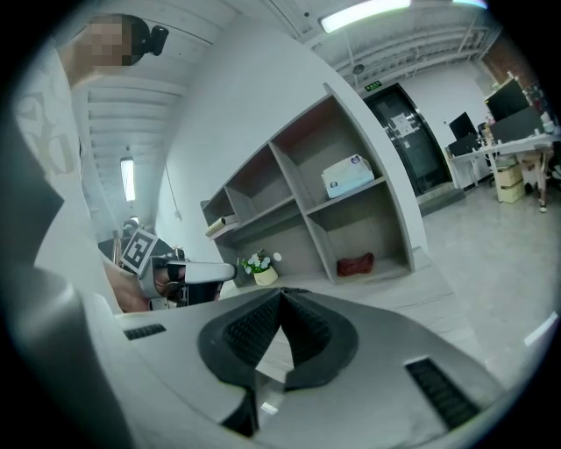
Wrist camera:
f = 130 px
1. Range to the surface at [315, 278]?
53.3cm
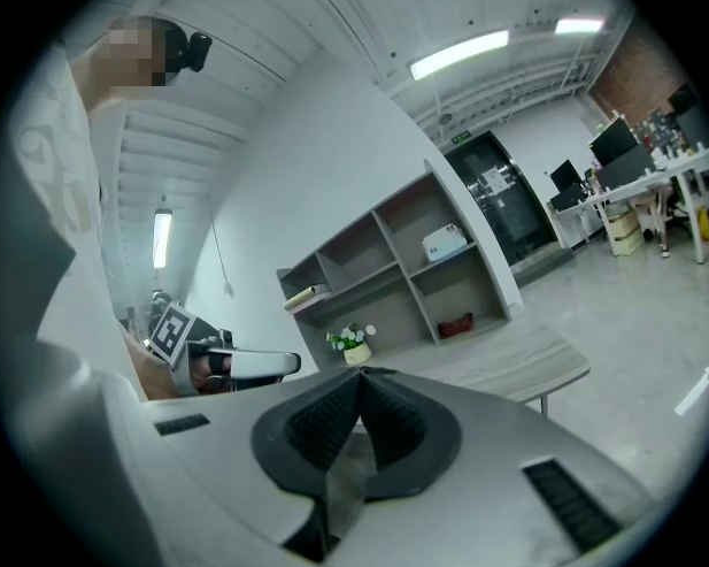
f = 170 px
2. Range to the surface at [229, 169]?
137.7cm
